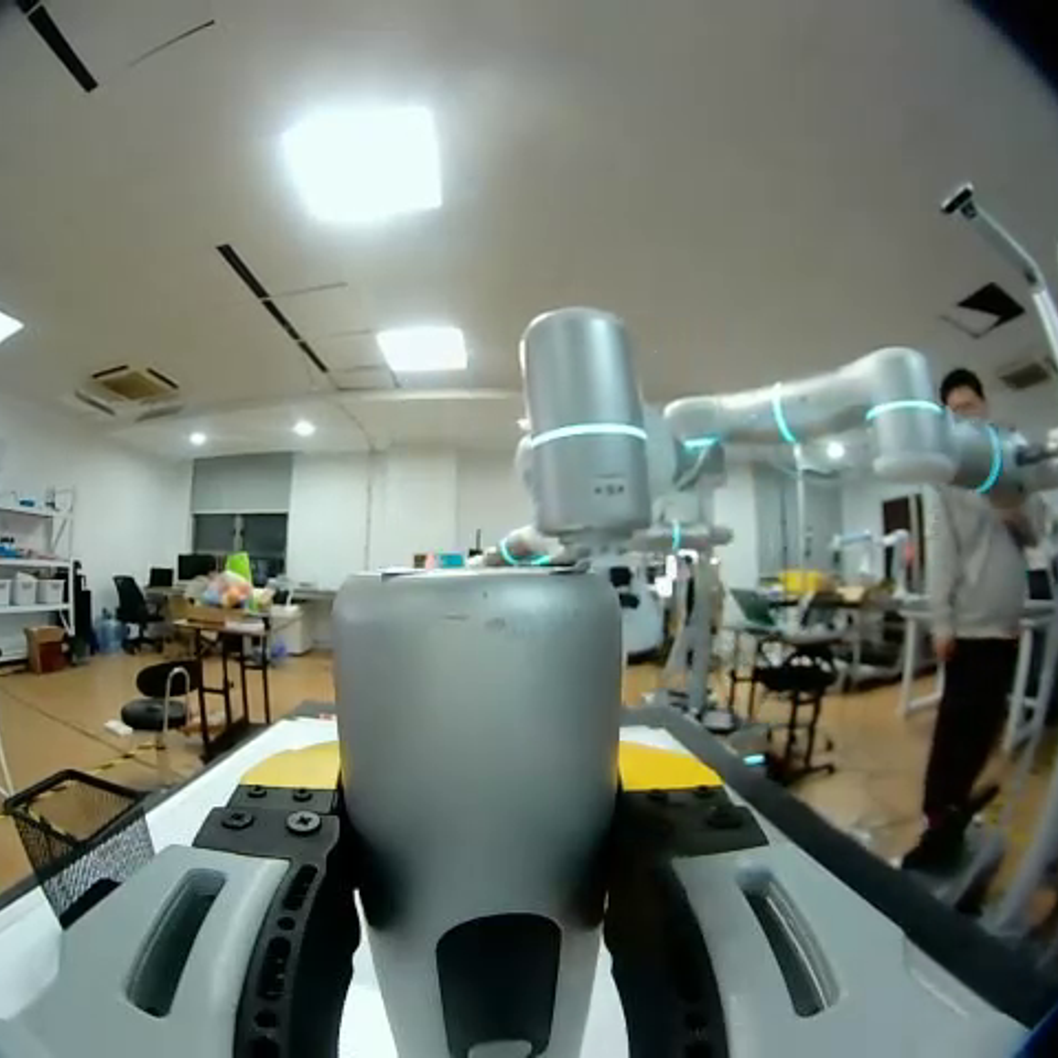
1. Can you estimate how wide the grey cylinder near (578, 364) actually is?
A. 9 cm
B. 27 cm
C. 48 cm
D. 15 cm
A. 9 cm
